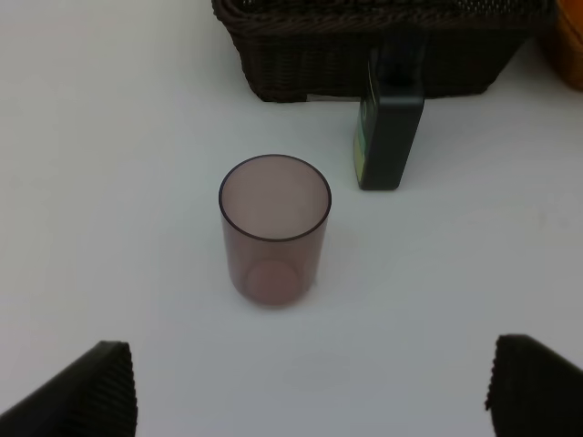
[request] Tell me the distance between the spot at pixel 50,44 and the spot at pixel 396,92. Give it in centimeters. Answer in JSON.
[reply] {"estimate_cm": 40}
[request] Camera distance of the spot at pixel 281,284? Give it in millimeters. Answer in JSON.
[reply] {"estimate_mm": 375}
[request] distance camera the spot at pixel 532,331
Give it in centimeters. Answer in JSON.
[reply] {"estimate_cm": 40}
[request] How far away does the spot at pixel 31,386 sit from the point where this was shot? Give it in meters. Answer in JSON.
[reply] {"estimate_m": 0.36}
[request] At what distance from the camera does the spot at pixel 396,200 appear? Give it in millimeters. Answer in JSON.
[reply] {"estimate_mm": 475}
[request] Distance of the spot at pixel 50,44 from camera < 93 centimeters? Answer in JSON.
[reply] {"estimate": true}
